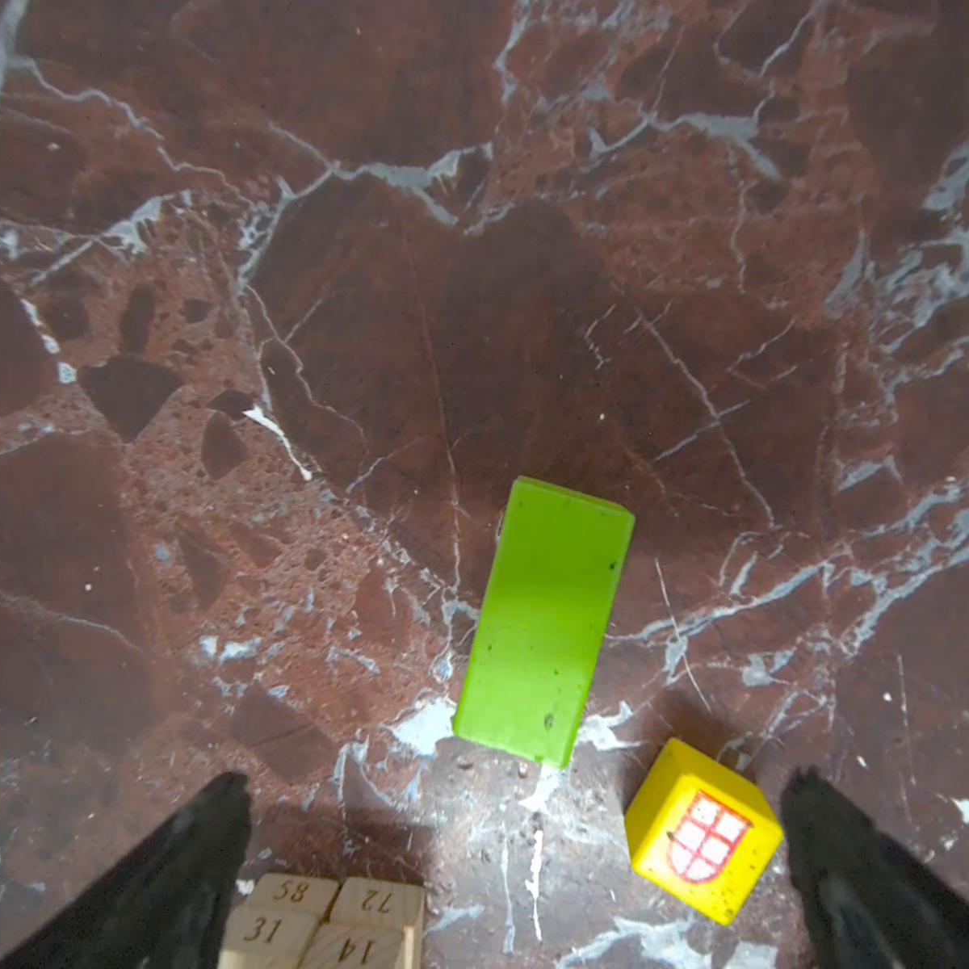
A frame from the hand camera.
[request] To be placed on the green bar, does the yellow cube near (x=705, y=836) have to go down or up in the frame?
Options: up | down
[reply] up
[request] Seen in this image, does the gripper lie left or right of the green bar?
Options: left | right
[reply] left
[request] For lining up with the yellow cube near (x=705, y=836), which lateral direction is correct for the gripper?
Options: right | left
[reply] right
